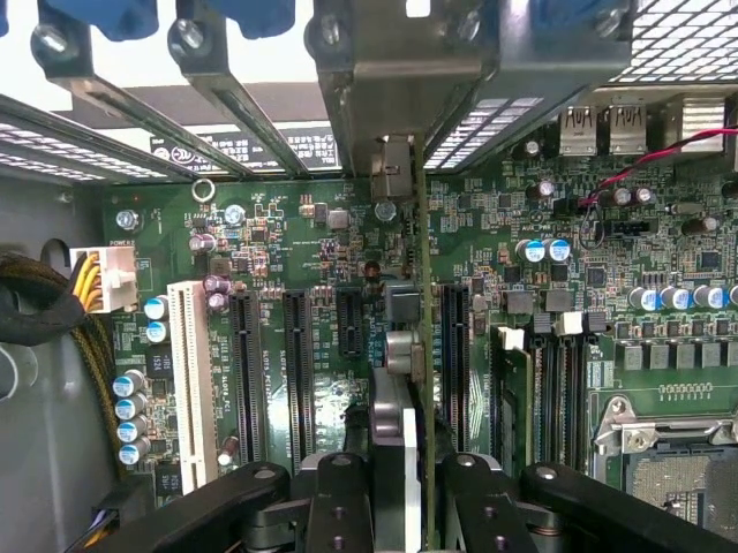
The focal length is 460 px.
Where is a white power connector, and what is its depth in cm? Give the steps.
Pixel: (117, 259)
Edges: (102, 248), (105, 312)
Size in pixels = √((105 - 102)² + (312 - 248)²) = 64 px
Physical size ≈ 2.2 cm
Distance from the camera = focal length · physical size / size in pixels = 460 · 2.2 / 64 = 15.8 cm
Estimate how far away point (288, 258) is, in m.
0.177
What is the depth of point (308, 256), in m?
0.177
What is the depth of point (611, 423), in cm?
18.3
